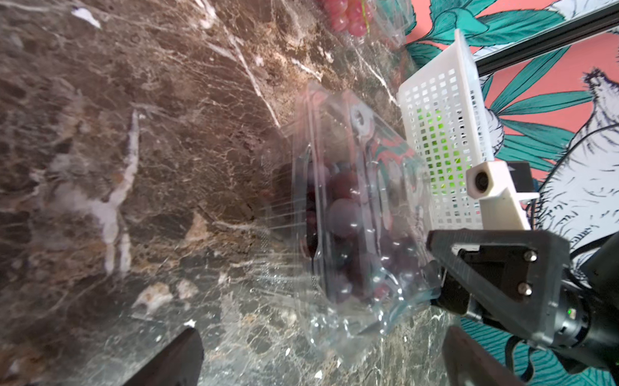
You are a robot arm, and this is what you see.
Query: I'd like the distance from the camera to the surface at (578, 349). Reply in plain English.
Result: The distance between the lens and the surface at (578, 349) is 191 millimetres.
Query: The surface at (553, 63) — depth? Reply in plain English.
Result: In camera coordinates, the surface at (553, 63) has a depth of 542 millimetres.
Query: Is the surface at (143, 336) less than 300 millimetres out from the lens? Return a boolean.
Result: True
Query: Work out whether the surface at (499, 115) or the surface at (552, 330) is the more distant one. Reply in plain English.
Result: For the surface at (499, 115) versus the surface at (552, 330), the deeper object is the surface at (499, 115).
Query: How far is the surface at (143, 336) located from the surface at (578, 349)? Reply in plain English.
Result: A string stretched from the surface at (143, 336) to the surface at (578, 349) would measure 300 millimetres.
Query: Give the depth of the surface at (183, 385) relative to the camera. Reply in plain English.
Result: The estimated depth of the surface at (183, 385) from the camera is 85 millimetres.
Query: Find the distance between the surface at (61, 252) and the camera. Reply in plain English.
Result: The distance from the camera to the surface at (61, 252) is 100 millimetres.
